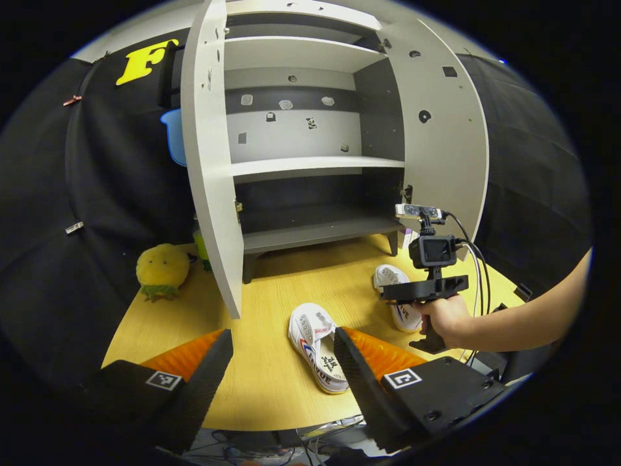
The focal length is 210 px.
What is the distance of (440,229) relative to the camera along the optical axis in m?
0.428

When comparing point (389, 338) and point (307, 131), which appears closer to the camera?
point (389, 338)

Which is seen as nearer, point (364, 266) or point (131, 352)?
point (131, 352)

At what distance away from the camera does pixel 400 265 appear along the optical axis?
59.0 cm

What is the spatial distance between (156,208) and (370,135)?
87.5 centimetres

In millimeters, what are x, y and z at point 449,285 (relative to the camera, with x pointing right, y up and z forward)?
(208, -84, 244)

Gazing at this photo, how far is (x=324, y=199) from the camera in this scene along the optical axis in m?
0.769

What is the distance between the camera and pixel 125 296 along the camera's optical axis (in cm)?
68.4

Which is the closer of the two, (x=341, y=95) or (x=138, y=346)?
(x=138, y=346)

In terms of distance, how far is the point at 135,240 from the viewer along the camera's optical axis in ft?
2.173

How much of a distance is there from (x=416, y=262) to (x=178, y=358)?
306 mm

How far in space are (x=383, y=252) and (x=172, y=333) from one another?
658mm

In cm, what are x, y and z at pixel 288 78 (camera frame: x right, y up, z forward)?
(-5.0, 62.9, 54.1)

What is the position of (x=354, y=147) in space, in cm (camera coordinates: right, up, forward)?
(17.9, 36.3, 71.5)

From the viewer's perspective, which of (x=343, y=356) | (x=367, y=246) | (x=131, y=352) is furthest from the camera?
(x=367, y=246)

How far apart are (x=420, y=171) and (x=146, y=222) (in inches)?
39.09

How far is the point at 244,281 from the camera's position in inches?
20.16

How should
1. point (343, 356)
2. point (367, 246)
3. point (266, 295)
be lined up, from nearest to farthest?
point (343, 356) → point (266, 295) → point (367, 246)

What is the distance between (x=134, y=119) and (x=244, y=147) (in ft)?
1.672

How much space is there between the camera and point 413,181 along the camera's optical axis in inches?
19.33

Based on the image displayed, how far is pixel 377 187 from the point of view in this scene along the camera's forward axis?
2.212 feet

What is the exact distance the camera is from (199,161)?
0.165m

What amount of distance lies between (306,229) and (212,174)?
36.8cm
